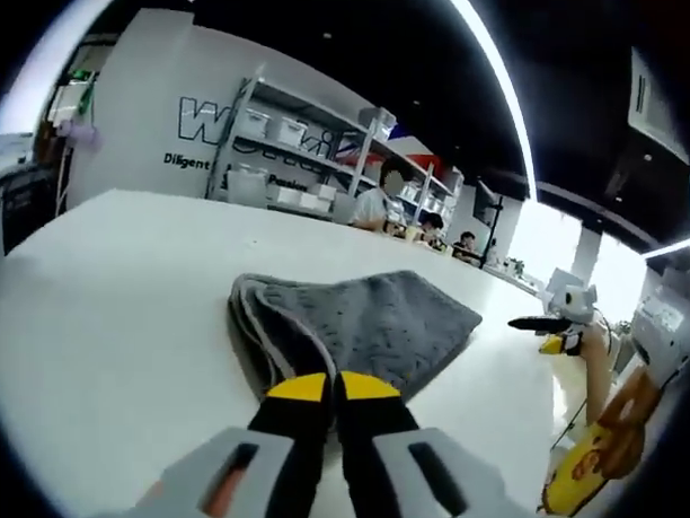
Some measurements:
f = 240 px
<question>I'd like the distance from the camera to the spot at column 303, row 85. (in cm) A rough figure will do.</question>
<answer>241 centimeters</answer>
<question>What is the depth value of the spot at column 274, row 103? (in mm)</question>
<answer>2179 millimeters</answer>
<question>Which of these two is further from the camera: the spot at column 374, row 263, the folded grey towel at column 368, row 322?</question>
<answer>the spot at column 374, row 263</answer>
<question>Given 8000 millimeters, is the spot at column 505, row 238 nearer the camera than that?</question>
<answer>yes</answer>
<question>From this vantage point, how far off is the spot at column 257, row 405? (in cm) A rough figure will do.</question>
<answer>13 centimeters</answer>
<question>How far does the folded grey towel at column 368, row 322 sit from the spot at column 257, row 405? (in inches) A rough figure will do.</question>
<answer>6 inches</answer>
